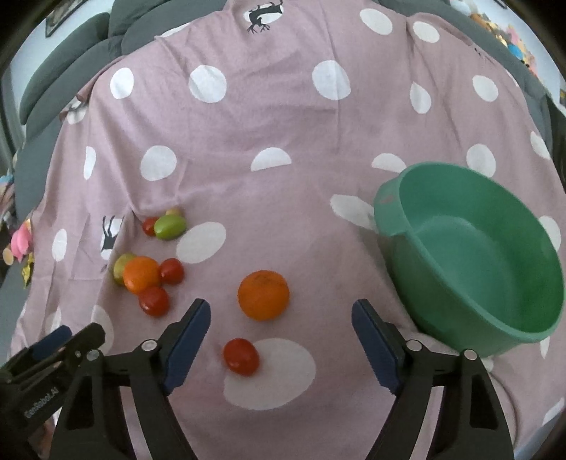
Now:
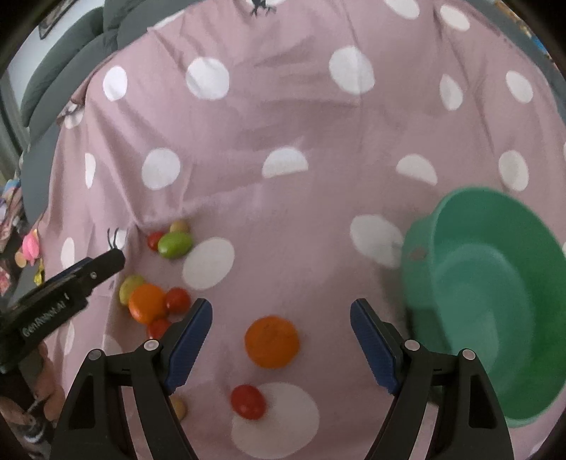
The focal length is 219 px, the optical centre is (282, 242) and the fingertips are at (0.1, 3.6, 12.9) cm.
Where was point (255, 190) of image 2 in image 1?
[244, 181]
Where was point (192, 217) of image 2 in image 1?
[186, 204]
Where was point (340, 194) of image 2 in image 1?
[321, 182]
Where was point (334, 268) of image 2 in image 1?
[318, 239]
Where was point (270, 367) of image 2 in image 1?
[262, 319]
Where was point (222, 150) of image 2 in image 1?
[215, 148]
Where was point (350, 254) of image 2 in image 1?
[332, 227]
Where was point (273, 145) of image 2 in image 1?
[261, 145]
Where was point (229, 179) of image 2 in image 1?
[221, 173]
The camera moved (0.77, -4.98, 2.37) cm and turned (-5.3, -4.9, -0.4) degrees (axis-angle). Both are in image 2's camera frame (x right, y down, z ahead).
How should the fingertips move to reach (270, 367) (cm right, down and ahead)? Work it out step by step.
In image 1: (262, 319)
Lens distortion: too large to triangulate
Depth by eye ≈ 14.4 cm
Right of the camera ≈ -0.9 cm
Down from the camera ≈ 9.4 cm
Offset = (right, down, depth) − fingertips = (-0.9, 9.4, 14.4) − (0.1, 3.6, 12.9) = (-1.0, 5.8, 1.5) cm
Between the fingers? no
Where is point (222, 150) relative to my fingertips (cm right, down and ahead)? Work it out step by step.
In image 1: (215, 148)
Lens distortion: too large to triangulate
Depth by eye ≈ 30.3 cm
Right of the camera ≈ -9.1 cm
Down from the camera ≈ -14.0 cm
Offset = (right, down, depth) − fingertips = (-9.1, -14.0, 30.3) − (0.1, 3.6, 12.9) = (-9.2, -17.6, 17.4) cm
Between the fingers? no
